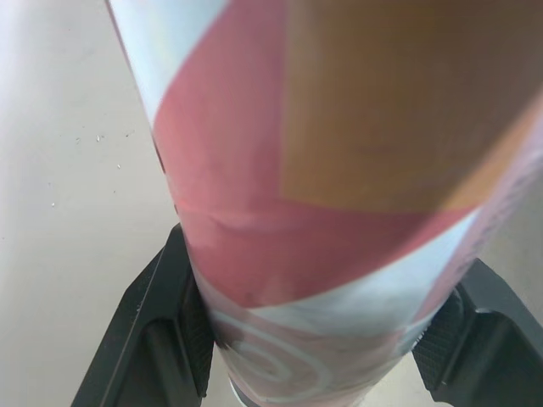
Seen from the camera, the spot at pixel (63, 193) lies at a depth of 0.139 m.
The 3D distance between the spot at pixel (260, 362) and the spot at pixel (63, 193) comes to 0.119 m.
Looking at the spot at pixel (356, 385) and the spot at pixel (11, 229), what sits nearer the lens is the spot at pixel (356, 385).
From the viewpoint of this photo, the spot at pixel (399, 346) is 0.065 m away.
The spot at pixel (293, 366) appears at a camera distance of 0.062 m.
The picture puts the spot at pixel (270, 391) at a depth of 0.071 m.
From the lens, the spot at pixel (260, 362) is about 0.065 m away.
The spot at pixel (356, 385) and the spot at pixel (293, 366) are 0.017 m apart.
